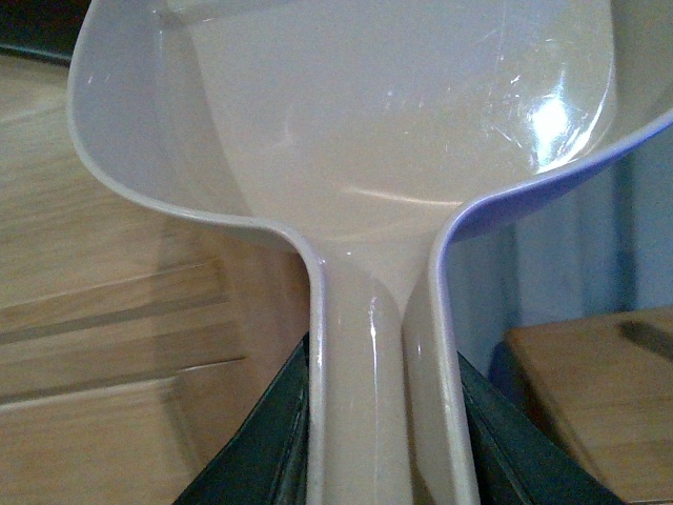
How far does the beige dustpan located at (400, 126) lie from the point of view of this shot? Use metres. approximately 0.176 metres
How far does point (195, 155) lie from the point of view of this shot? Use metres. approximately 0.192 metres
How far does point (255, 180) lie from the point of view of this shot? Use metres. approximately 0.185 metres
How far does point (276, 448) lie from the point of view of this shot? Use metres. approximately 0.065 metres
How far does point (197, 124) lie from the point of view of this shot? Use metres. approximately 0.197 metres
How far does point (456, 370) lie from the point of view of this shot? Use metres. approximately 0.072 metres
